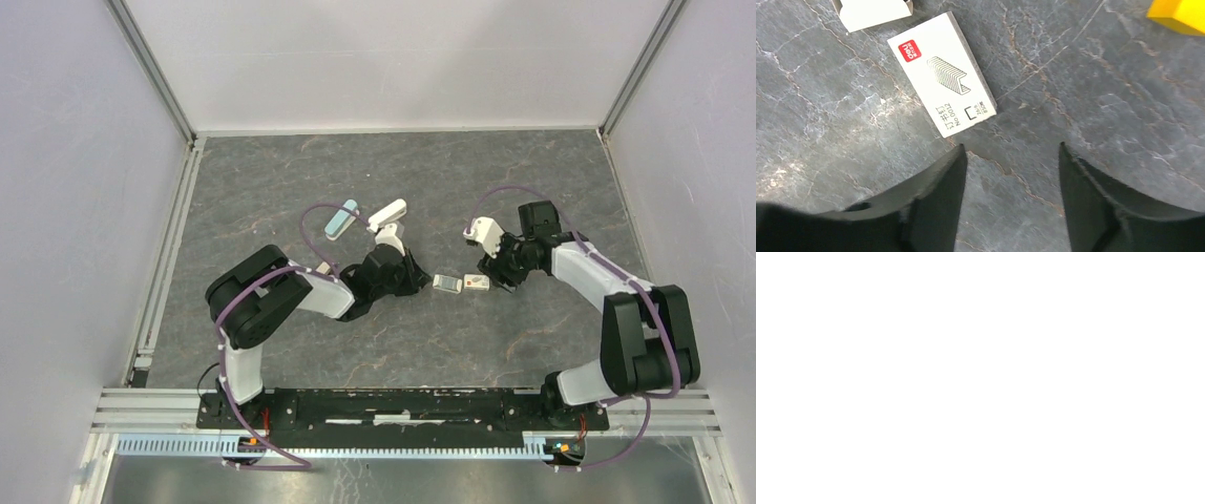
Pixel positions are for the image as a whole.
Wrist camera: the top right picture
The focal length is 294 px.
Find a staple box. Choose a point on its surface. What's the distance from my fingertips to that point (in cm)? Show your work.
Where the fingertips would meet: at (1011, 151), depth: about 15.0 cm
Staple box: at (941, 73), depth: about 13.8 cm
Ahead = object depth - fingertip depth = 13.8 - 15.0 = -1.2 cm
Right of the fingertips: about -3.3 cm
Down from the fingertips: about -3.8 cm
Distance = sqrt(ahead^2 + right^2 + down^2) = sqrt((-1.2)^2 + (-3.3)^2 + (-3.8)^2) = 5.2 cm
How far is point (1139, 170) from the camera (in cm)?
19.0
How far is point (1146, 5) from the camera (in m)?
0.16
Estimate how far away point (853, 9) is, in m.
0.13
